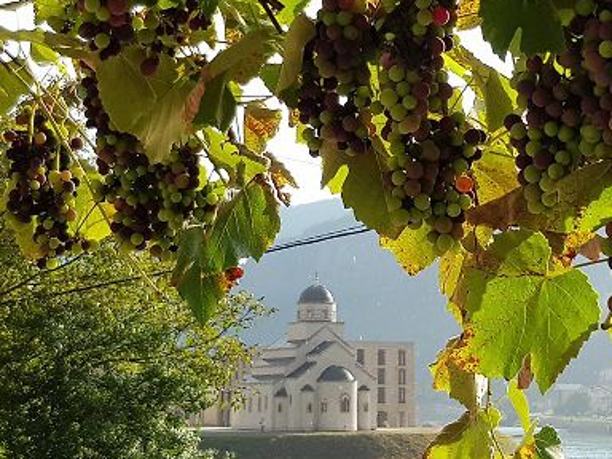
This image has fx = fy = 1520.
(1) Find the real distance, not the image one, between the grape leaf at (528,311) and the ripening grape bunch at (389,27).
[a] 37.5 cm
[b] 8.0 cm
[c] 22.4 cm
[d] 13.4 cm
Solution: c
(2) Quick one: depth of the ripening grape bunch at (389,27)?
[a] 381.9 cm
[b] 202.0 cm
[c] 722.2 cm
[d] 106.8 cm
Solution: d
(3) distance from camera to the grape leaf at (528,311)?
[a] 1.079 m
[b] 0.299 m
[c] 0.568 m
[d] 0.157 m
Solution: a
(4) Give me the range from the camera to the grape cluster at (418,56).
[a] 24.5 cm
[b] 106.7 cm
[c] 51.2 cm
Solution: b
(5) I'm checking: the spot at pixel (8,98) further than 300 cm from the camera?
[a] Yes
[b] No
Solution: b
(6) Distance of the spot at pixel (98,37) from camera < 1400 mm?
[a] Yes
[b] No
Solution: a
